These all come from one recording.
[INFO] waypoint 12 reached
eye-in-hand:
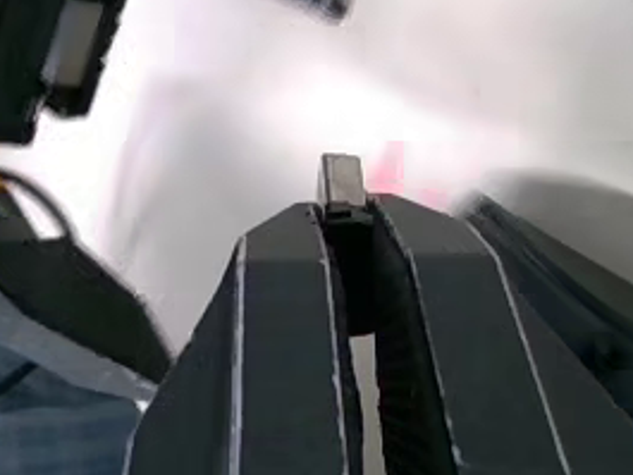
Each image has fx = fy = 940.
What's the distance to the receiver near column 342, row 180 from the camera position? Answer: It's roughly 10.0 cm from the lens.
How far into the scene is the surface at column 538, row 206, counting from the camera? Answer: Estimated at 20.3 cm.
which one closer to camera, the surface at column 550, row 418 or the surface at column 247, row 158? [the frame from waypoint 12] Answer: That's the surface at column 550, row 418.
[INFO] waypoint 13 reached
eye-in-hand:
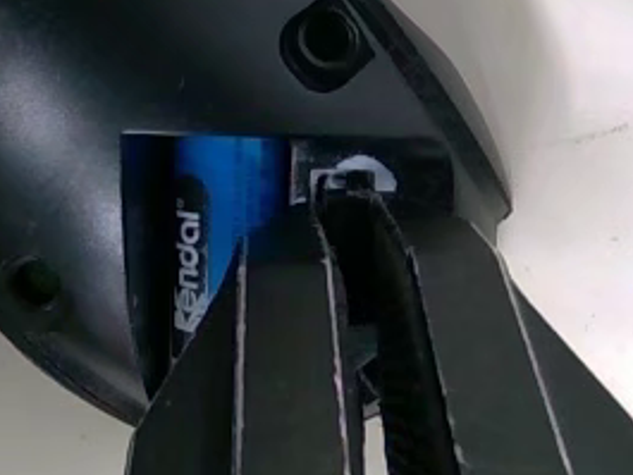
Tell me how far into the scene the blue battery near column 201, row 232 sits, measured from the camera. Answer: About 10.7 cm from the camera.
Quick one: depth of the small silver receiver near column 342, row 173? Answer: About 10.4 cm from the camera.
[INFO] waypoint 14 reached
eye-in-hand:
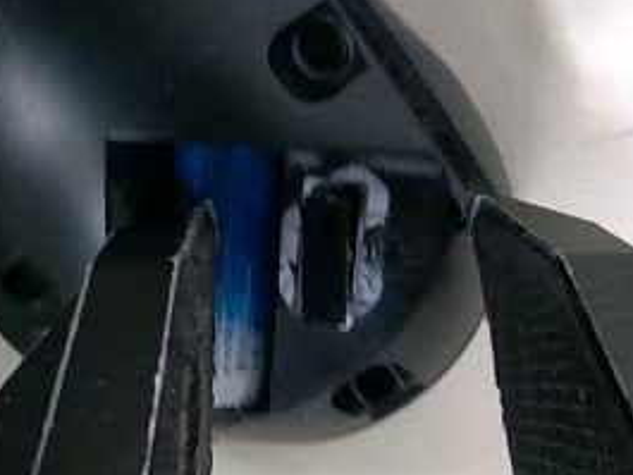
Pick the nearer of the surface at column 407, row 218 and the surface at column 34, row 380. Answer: The surface at column 34, row 380.
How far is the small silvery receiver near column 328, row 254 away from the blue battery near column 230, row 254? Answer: Straight line: 1.1 cm.
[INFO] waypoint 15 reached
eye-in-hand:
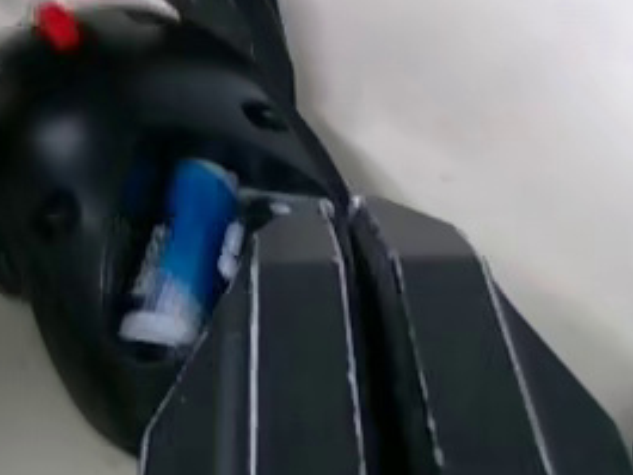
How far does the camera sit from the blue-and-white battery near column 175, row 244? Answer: That's 15.2 cm.
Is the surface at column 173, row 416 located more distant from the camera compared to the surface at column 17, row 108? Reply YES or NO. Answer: NO
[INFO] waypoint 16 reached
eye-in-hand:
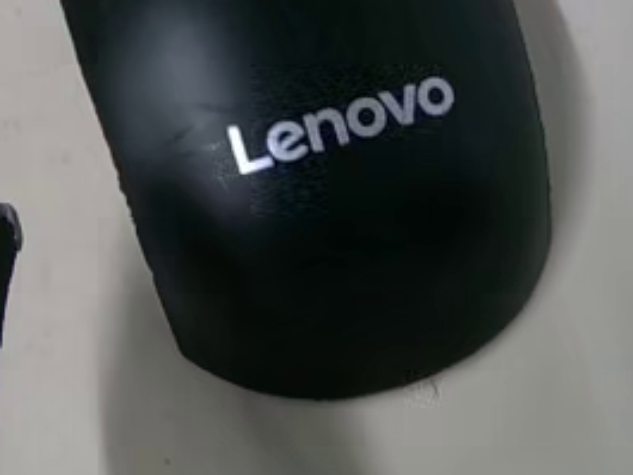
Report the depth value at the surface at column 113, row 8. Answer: Roughly 10.7 cm from the viewpoint.
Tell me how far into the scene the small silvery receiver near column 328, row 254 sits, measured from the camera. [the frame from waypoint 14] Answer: Looks like 10.4 cm.
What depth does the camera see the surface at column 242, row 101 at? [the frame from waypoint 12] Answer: The surface at column 242, row 101 sits about 32.0 cm away.
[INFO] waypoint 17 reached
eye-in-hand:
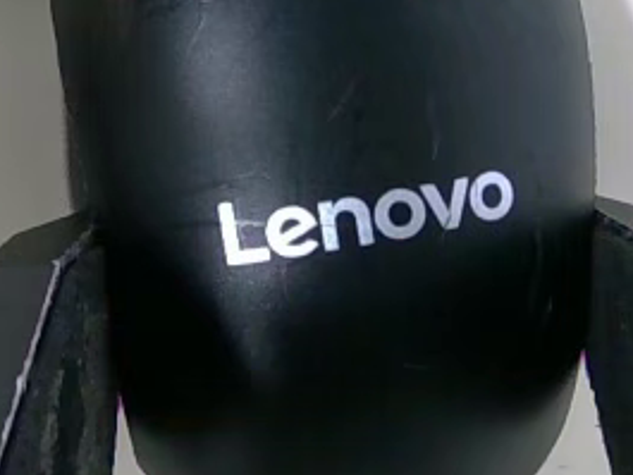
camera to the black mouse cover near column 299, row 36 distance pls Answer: About 8.1 cm.
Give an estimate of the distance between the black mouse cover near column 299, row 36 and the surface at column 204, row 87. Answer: About 0.9 cm.
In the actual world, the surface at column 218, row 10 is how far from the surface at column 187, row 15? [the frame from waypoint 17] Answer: 0.3 cm or so.
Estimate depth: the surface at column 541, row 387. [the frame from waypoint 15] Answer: Roughly 6.8 cm from the viewpoint.
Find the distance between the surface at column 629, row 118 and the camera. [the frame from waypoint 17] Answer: 13.2 cm.
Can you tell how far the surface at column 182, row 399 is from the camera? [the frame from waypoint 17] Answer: The surface at column 182, row 399 sits about 8.4 cm away.
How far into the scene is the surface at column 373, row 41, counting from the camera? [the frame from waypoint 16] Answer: About 10.4 cm from the camera.
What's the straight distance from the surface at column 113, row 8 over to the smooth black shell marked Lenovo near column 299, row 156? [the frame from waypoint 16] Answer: It's about 3.0 cm.
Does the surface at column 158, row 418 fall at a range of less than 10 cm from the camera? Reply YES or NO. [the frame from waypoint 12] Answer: YES
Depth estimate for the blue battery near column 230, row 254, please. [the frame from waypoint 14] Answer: It's 10.5 cm away.
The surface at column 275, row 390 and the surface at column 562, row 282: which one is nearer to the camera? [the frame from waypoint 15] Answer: The surface at column 275, row 390, I think.
